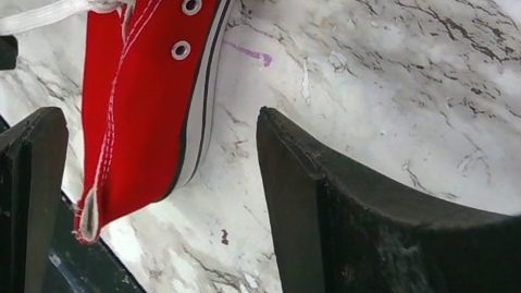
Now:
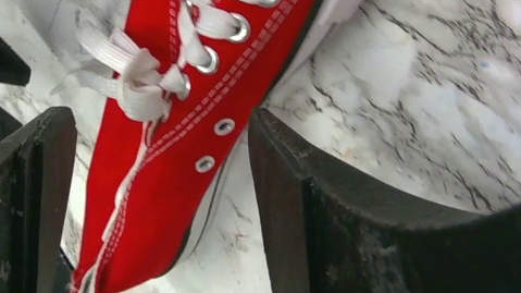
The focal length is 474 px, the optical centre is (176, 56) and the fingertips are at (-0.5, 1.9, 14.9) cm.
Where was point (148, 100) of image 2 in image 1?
out of view
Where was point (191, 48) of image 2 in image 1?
out of view
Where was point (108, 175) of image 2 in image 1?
[97, 94]
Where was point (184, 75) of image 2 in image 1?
out of view
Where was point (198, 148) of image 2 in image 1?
[170, 32]
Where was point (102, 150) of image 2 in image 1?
[89, 66]
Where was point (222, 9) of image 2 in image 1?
out of view
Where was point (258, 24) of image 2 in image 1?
out of view
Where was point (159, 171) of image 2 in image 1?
[136, 62]
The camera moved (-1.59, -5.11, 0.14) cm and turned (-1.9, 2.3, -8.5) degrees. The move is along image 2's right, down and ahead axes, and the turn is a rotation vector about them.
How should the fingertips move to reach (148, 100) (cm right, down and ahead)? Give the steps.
Match in image 1: out of view, so can't triangulate
Depth by eye ~ 17.6 cm
Right of the camera = (x - centre x) * depth / focal length = (148 - 176) * 17.6 / 474 = -1.0 cm
Down from the camera = (y - centre y) * depth / focal length = (100 - 56) * 17.6 / 474 = 1.6 cm
Offset = (right, down, depth) - fingertips = (-1.0, 1.6, 17.6) - (-0.5, 1.9, 14.9) = (-0.5, -0.3, 2.7) cm
If I closed now, would that point be between the fingertips? no
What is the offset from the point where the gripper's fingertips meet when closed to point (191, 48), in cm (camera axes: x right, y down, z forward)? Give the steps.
Match in image 1: out of view, so can't triangulate
Depth by eye ~ 16.6 cm
Right of the camera = (x - centre x) * depth / focal length = (191 - 176) * 16.6 / 474 = 0.5 cm
Down from the camera = (y - centre y) * depth / focal length = (48 - 56) * 16.6 / 474 = -0.3 cm
Offset = (right, down, depth) - fingertips = (0.5, -0.3, 16.6) - (-0.5, 1.9, 14.9) = (1.0, -2.2, 1.7) cm
If I closed now, would that point be between the fingertips? no
